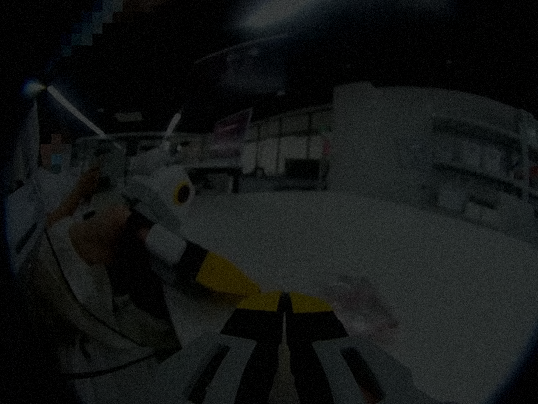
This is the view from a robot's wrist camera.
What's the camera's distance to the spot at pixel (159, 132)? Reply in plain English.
Around 4.66m.

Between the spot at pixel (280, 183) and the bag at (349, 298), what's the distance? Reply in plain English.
My estimate is 2.39m.

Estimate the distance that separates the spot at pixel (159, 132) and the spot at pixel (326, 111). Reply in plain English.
Just about 5.38m.

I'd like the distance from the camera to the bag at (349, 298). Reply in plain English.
Looks like 0.14m.

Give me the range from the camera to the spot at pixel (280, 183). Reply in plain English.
2.49m from the camera.

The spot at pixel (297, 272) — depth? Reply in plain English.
0.21m or so.

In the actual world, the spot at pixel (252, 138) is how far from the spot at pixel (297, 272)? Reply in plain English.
My estimate is 5.65m.

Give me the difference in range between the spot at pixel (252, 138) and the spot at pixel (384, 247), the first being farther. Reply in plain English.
The spot at pixel (252, 138) is 4.98m farther back.

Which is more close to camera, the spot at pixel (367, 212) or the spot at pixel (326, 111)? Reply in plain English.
Closer: the spot at pixel (367, 212)

